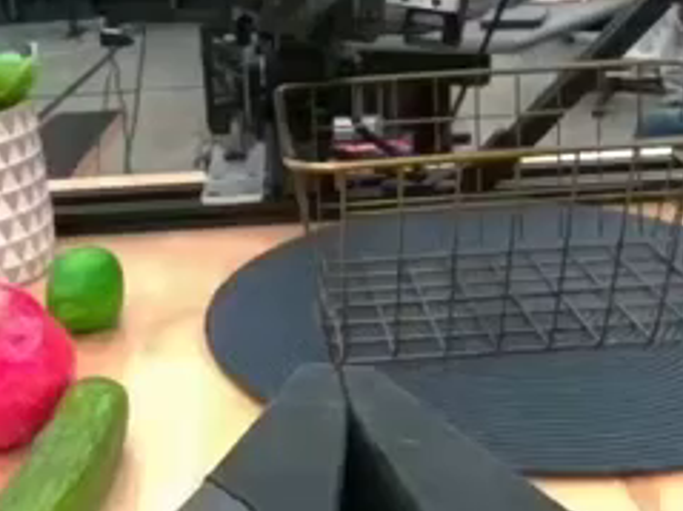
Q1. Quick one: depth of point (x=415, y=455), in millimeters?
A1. Approx. 81 millimeters

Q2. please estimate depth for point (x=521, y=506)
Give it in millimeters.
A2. Approx. 72 millimeters

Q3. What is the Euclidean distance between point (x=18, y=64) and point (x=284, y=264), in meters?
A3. Approx. 0.238 meters

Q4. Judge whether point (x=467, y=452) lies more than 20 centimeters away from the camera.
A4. No

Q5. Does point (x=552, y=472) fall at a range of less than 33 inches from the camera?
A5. Yes

